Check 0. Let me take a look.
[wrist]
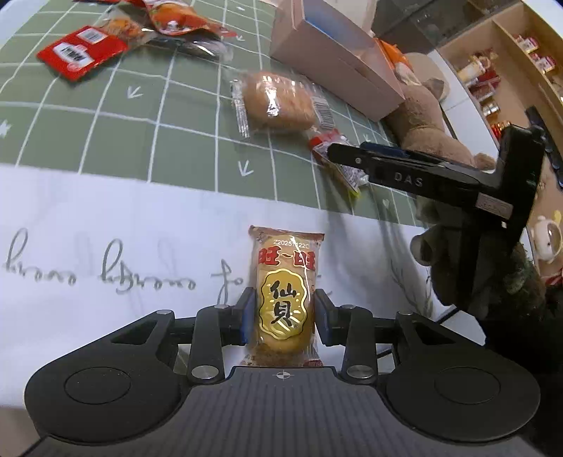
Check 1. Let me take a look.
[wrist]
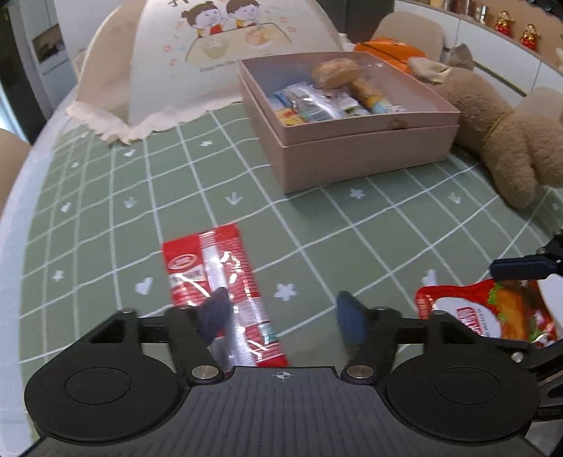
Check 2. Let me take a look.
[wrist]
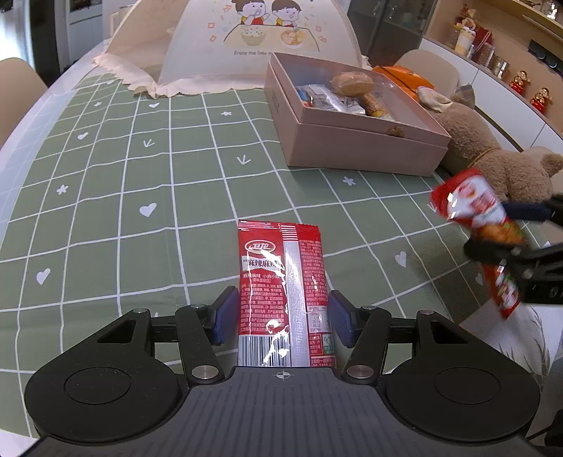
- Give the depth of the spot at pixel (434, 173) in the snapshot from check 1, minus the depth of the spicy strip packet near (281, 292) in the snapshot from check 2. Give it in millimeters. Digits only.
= 82
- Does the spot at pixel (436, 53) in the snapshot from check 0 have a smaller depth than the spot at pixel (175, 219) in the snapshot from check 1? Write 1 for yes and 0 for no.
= 0
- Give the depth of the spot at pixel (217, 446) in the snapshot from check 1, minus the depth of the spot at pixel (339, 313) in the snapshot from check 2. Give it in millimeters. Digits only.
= -83
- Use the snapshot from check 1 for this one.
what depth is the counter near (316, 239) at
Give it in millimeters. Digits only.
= 200
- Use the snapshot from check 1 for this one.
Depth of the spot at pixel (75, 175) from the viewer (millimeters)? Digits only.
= 274
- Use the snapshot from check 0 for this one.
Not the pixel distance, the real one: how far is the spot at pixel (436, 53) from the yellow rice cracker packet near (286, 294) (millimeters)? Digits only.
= 1707
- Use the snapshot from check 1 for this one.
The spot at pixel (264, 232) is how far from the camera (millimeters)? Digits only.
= 206
